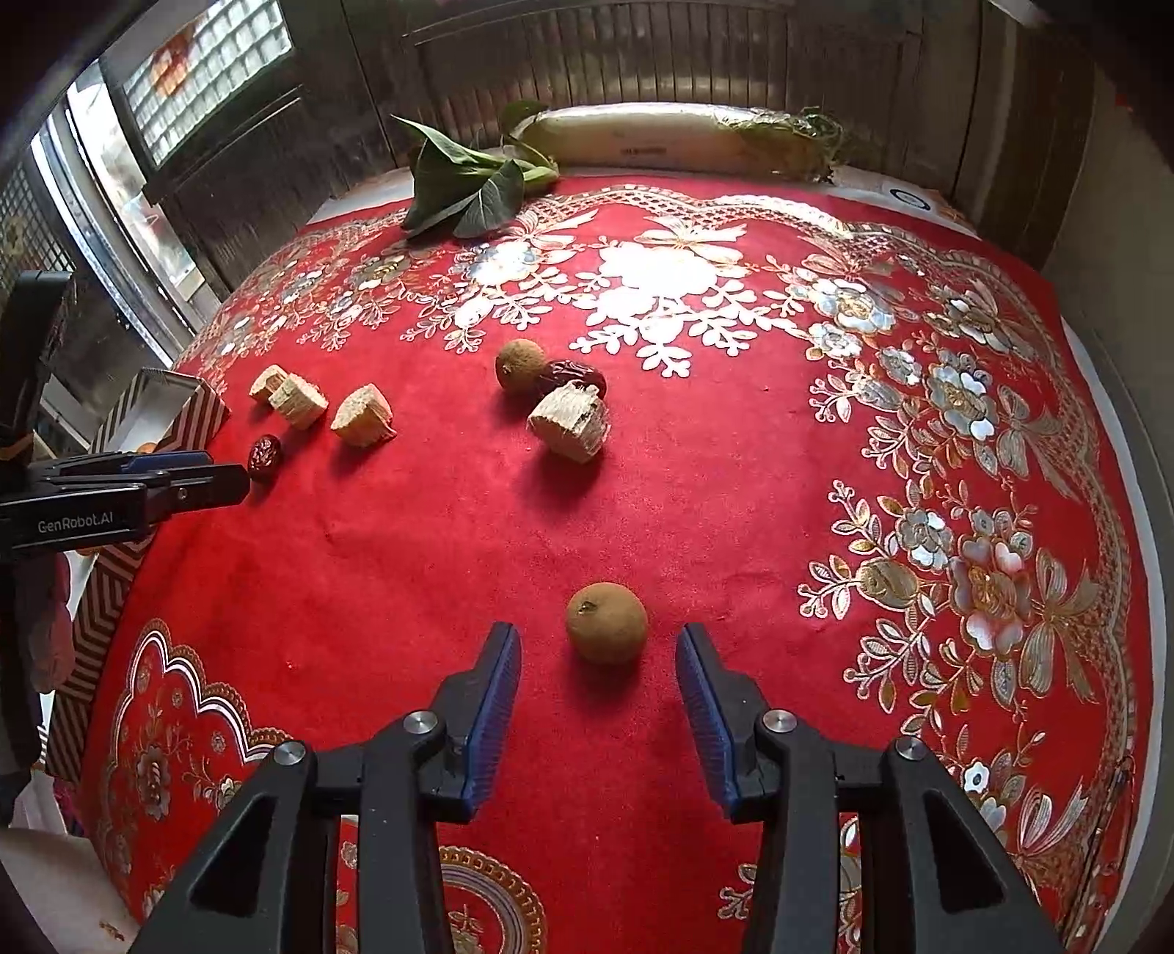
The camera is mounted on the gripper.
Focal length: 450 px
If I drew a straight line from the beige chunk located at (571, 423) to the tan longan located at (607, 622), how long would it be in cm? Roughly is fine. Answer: 7 cm
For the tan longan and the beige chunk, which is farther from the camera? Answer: the beige chunk
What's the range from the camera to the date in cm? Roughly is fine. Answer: 18 cm
